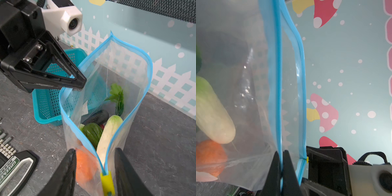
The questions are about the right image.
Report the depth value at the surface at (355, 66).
Roughly 52.7 centimetres
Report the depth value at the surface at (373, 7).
Roughly 48.4 centimetres
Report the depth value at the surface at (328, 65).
Roughly 54.8 centimetres
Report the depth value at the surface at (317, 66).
Roughly 55.8 centimetres
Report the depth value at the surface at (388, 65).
Roughly 50.4 centimetres
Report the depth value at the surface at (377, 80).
Roughly 52.0 centimetres
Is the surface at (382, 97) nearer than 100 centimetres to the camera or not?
Yes
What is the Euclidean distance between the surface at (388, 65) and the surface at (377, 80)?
Roughly 6.8 centimetres
